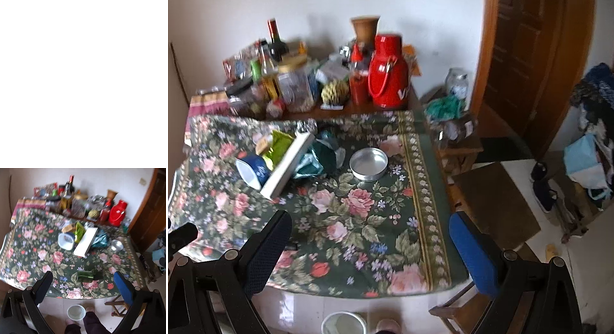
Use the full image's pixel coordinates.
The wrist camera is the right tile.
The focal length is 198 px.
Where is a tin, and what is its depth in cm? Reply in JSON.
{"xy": [369, 163], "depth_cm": 38.5}
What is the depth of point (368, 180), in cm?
35.7
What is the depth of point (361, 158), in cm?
39.3
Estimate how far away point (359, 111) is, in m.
0.527
